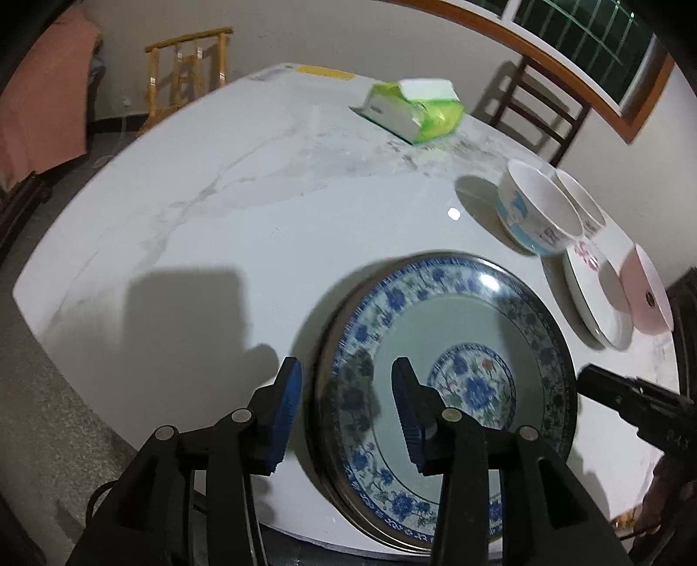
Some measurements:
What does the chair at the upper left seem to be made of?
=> Wood or bamboo
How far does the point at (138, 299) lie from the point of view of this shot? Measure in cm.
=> Roughly 15.1 cm from the viewpoint.
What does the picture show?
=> Black robotic grippers over a white table with blue floral round plates or trays, bowls and a tissue pack.
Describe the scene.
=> A white marble-patterned table holds a stack of round plates or trays with a blue floral design, several bowls and dishes on the right, and a green and white tissue pack near the back. Black gripper fingers reach in from the bottom, and another dark gripper is partly visible at the right. Two chairs stand behind the table, with a wood-framed window at the upper right.
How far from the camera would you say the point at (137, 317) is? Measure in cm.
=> The camera is 14.5 cm from the point at (137, 317).
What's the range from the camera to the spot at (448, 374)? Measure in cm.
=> The depth is 15.7 cm.
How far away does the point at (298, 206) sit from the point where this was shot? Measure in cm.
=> Somewhere near 21.5 cm.
